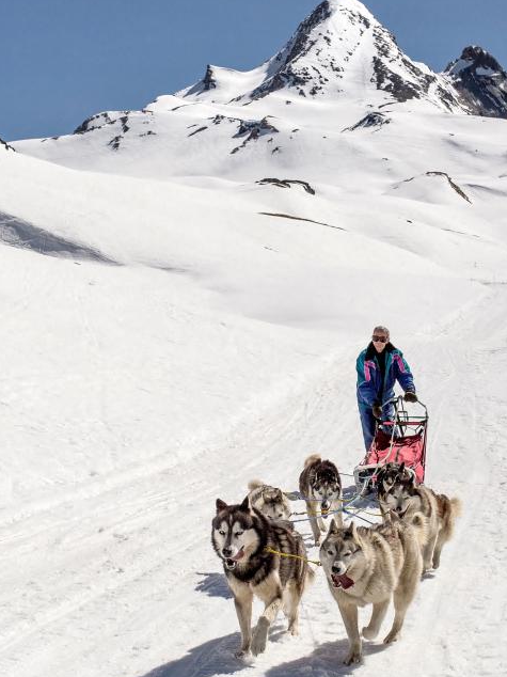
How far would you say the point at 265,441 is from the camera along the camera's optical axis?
12.5 metres

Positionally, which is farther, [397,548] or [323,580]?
[323,580]

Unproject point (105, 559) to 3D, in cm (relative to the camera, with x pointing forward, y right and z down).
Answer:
(724, -154, 228)

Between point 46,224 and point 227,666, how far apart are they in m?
31.3

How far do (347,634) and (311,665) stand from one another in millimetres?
414

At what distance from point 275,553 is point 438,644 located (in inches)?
52.6

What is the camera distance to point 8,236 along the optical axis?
105 ft

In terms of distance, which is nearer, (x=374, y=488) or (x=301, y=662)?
(x=301, y=662)

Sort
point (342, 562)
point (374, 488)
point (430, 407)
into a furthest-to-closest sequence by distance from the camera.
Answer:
point (430, 407) → point (374, 488) → point (342, 562)

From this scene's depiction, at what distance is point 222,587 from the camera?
6405 millimetres

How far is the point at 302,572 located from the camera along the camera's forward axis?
547 centimetres

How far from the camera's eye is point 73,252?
3253cm

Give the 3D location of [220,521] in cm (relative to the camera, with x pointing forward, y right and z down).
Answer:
(493, -23, 129)

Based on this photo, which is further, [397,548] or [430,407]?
[430,407]

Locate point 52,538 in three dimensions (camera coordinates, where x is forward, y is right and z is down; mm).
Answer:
(7952, -2291, 2282)

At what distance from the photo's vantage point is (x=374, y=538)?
490cm

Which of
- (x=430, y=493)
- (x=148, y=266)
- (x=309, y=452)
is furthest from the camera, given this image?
(x=148, y=266)

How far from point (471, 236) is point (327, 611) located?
76.4 metres

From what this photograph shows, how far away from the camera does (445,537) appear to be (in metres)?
6.75

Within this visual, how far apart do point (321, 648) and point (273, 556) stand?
0.78 m

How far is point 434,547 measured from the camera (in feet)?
21.2

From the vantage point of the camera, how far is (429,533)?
6.24 meters

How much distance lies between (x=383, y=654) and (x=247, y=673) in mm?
982
